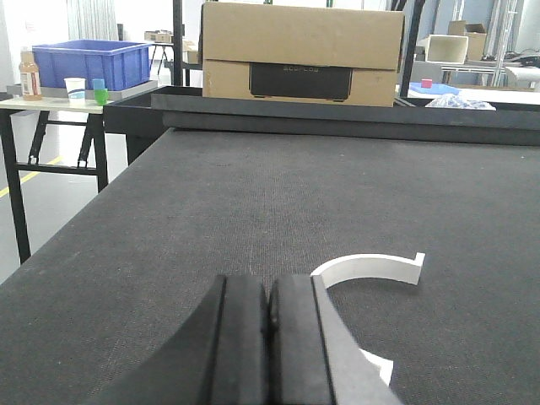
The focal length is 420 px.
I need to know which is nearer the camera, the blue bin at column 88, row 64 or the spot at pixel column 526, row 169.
The spot at pixel column 526, row 169
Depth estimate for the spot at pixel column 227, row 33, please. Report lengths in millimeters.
954 millimeters
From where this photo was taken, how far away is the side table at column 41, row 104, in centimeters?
141.7 centimeters
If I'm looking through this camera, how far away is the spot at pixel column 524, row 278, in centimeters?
43.3 centimeters
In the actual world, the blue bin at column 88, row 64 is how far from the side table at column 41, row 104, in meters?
0.211 meters
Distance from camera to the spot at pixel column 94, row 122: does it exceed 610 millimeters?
Yes
